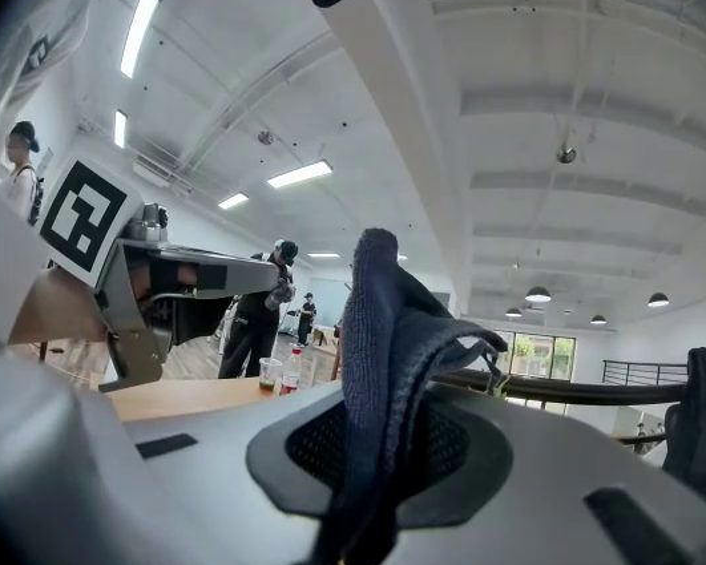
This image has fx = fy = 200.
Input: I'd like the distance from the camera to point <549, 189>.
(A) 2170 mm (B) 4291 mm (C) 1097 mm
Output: (A)
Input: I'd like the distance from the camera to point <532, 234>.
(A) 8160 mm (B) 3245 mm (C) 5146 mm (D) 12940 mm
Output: (B)
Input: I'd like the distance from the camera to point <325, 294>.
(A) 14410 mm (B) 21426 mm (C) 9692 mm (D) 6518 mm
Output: (D)
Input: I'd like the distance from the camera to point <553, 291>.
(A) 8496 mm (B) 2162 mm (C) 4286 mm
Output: (C)
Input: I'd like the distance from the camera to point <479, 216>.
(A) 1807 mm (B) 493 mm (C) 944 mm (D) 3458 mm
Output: (D)
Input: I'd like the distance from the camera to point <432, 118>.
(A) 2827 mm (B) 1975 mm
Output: (B)
